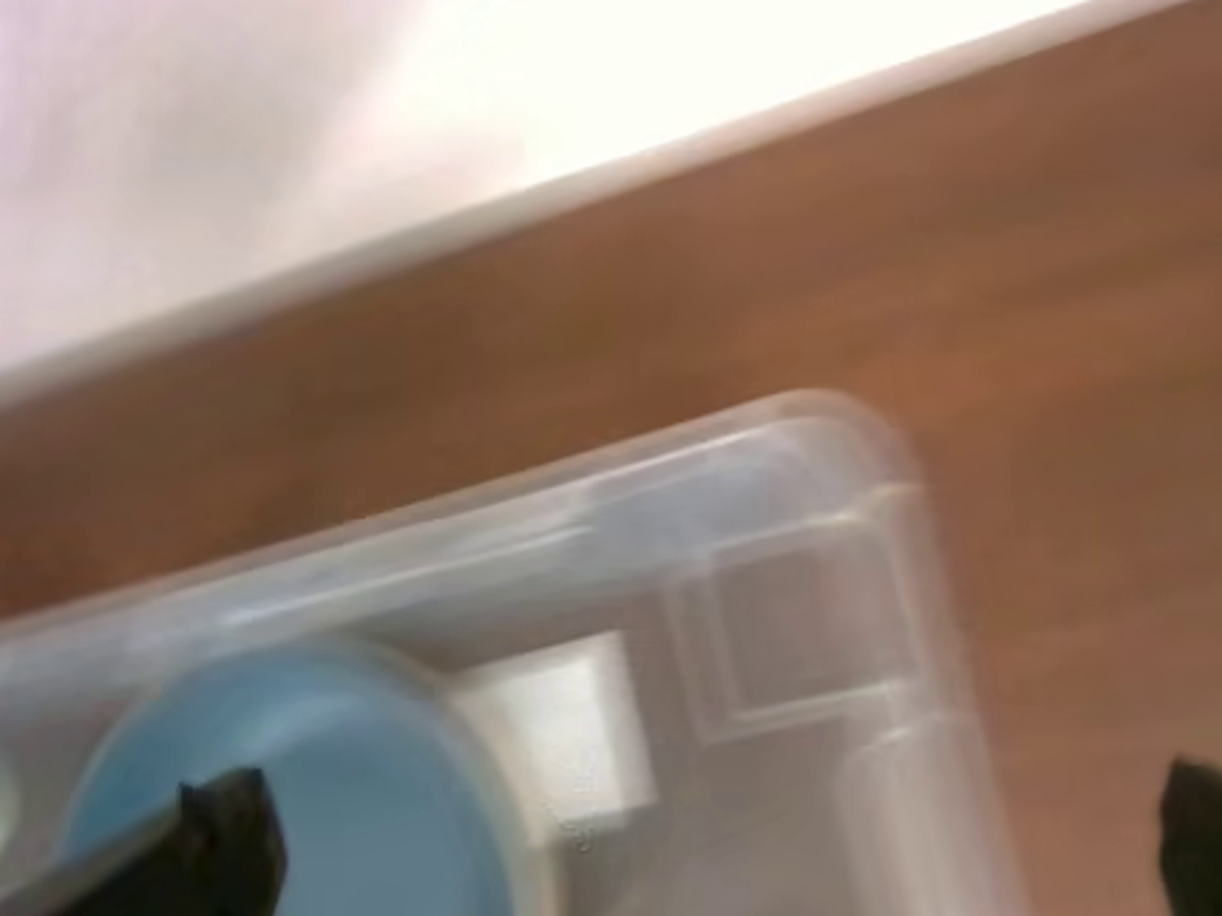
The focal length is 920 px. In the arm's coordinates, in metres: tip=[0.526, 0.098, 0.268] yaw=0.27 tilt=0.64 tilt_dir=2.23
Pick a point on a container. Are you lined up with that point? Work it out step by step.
Container: at (664, 602)
Where the gripper would land if lowered straight down: (895, 680)
Offset right in the image ~ -0.093 m
Offset up in the image ~ 0.030 m
Image right, in the arm's axes = (cos(yaw), sin(yaw)) = (cos(0.27), sin(0.27)) = (0.964, 0.267)
Image up, in the arm's axes = (-sin(yaw), cos(yaw)) = (-0.267, 0.964)
Move = offset right * image right + offset up * image up = -0.093 * (0.964, 0.267) + 0.030 * (-0.267, 0.964) = (-0.098, 0.004) m
Target = tip + move = (0.526, 0.098) + (-0.098, 0.004) = (0.428, 0.102) m
Distance to move = sqrt((-0.098)**2 + 0.004**2) = 0.098 m
Lined up (within 0.02 m)? 0.098 >= 0.02, so no
